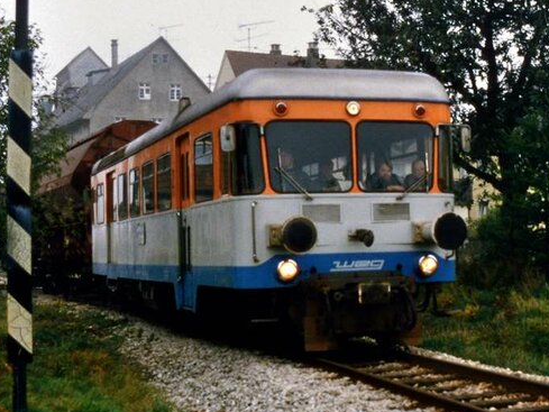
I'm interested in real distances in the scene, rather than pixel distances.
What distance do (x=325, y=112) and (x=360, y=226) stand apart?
131cm

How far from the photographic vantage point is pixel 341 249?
38.3ft

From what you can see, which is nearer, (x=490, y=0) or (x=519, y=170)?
(x=519, y=170)

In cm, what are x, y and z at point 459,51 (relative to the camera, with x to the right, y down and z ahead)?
(332, -278, 1905)

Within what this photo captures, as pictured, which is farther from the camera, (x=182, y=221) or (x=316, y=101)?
(x=182, y=221)

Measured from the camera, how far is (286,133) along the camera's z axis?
1174 cm

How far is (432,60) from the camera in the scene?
62.8 ft

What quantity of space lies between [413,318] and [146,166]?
19.7 ft

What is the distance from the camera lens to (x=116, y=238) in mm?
19317

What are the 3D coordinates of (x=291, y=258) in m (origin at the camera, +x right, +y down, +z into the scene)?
(0.19, 0.56, 11.49)

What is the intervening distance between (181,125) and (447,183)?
367 cm

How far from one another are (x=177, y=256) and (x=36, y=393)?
189 inches

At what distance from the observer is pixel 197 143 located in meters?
13.3

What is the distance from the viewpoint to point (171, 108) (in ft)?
229

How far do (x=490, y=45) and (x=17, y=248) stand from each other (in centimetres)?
1243

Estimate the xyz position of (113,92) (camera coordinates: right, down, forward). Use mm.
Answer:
(-10172, -7253, 70383)

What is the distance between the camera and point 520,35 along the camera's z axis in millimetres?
18971

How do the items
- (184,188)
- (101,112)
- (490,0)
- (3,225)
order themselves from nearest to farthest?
(3,225) → (184,188) → (490,0) → (101,112)

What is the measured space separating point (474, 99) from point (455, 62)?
34.8 inches

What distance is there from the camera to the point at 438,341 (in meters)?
13.4

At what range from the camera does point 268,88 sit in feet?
38.4

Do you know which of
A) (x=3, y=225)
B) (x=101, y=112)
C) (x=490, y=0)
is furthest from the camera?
(x=101, y=112)
